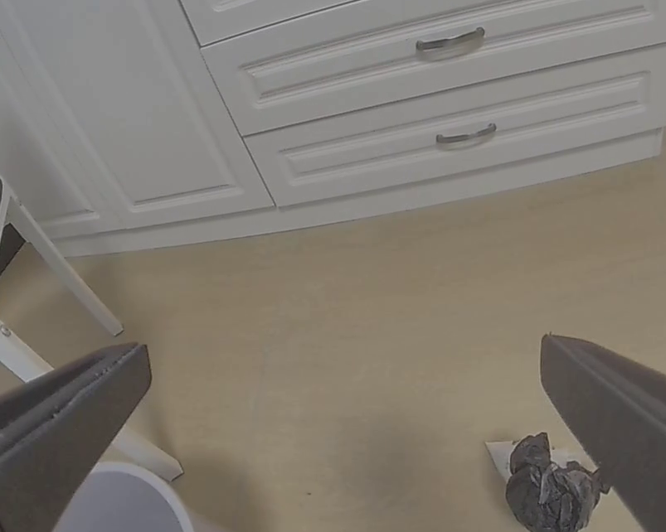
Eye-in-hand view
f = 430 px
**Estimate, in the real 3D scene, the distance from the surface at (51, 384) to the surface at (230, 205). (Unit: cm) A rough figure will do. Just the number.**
85

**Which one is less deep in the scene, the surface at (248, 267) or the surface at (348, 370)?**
surface at (348, 370)

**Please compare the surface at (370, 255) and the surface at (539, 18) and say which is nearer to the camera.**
surface at (539, 18)

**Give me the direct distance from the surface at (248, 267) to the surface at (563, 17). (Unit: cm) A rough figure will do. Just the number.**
76

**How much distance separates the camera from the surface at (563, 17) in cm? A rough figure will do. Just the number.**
53

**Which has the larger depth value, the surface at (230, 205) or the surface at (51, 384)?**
surface at (230, 205)

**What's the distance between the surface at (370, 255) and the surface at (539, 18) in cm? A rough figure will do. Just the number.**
51

